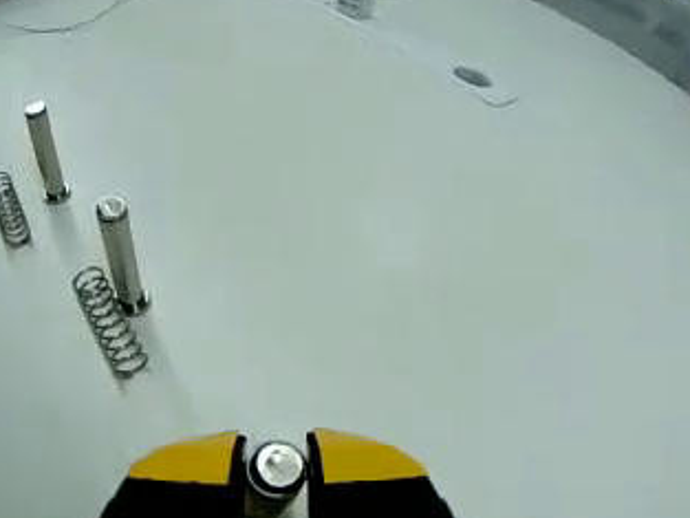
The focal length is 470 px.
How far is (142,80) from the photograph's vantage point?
31.5cm

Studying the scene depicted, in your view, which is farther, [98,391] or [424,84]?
[424,84]

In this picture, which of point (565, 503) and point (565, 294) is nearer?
point (565, 503)

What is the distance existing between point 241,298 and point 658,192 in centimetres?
37.5

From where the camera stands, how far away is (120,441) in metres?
0.147

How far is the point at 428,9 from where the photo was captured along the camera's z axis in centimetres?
56.7

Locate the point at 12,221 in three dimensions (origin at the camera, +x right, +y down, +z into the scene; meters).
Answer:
(-0.170, -0.016, 0.194)

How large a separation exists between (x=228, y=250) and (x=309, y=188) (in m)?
0.066

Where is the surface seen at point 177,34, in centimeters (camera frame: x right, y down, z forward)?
(-15.6, -21.4, 38.4)

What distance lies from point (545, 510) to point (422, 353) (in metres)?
0.091

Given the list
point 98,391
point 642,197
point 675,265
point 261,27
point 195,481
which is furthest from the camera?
point 261,27

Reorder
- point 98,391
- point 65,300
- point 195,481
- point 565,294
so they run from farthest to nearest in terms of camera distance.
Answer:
point 565,294 > point 65,300 > point 98,391 > point 195,481

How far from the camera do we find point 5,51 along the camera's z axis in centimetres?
32.4

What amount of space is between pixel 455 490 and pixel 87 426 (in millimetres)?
141

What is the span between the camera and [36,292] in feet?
0.585

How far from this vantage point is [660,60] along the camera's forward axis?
0.768 metres

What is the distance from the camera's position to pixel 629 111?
1.578ft

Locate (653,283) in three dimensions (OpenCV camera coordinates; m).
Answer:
(0.213, 0.022, 0.268)

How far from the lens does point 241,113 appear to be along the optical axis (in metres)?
0.304

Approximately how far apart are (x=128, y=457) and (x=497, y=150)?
12.21 inches

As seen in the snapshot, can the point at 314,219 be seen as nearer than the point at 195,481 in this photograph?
No

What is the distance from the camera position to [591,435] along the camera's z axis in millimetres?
186

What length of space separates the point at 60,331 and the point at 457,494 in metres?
0.175
